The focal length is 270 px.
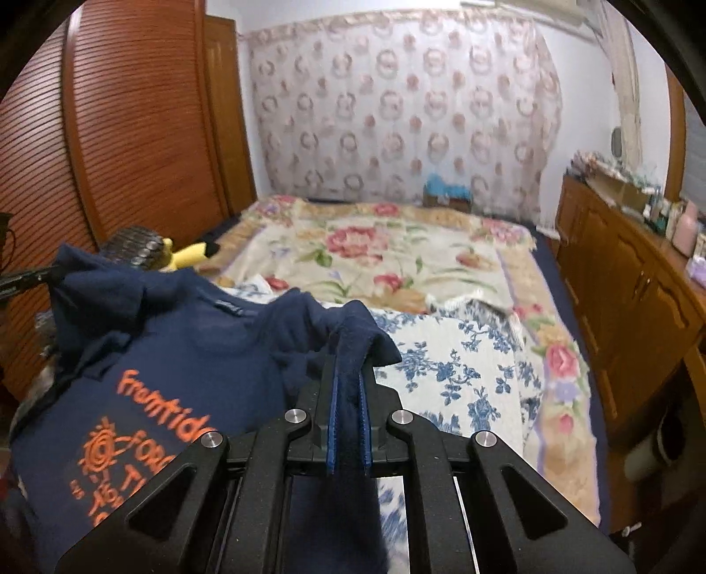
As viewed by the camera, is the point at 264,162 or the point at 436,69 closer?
the point at 436,69

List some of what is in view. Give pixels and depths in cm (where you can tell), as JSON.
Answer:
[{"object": "shirt", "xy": [177, 345], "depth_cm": 28.1}, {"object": "blue-flowered sheet", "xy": [463, 367], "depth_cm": 23.8}, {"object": "wooden cabinet", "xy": [627, 300]}, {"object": "slatted wardrobe", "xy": [133, 133]}, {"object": "floral blanket", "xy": [397, 261], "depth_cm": 91.2}]

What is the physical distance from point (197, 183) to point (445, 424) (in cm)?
131.8

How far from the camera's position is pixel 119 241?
0.377 m

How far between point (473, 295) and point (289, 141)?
183.6 centimetres

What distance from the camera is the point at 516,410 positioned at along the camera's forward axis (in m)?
0.190

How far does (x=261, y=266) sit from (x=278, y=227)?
33.5cm

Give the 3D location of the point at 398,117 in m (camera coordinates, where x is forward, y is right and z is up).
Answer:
(1.543, 0.360, 1.177)

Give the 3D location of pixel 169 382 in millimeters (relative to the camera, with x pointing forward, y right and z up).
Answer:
(238, -190, -97)

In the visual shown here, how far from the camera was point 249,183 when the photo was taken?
207.5cm

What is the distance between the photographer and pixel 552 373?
0.480 m

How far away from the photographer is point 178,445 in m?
0.182

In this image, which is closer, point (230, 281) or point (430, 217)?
point (230, 281)

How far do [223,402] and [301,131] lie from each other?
2.066m

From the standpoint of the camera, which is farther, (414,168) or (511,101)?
(414,168)

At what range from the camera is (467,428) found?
0.188m

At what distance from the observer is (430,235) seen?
3.469ft

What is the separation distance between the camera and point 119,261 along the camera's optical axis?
0.357 metres
